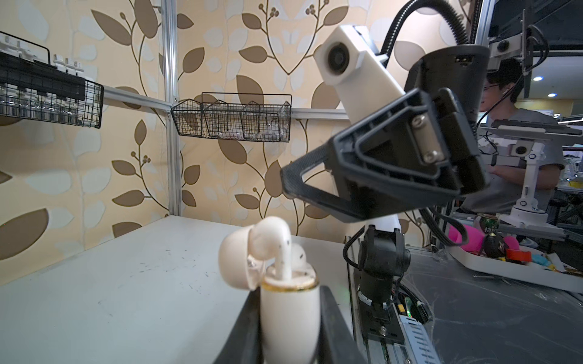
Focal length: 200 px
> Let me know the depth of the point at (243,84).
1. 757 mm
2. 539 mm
1. 757 mm
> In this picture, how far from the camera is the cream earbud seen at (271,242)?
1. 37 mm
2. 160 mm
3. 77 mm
3. 77 mm
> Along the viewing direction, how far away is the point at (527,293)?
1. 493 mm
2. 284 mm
1. 493 mm
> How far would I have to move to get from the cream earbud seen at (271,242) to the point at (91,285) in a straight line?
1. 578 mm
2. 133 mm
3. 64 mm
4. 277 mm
1. 578 mm
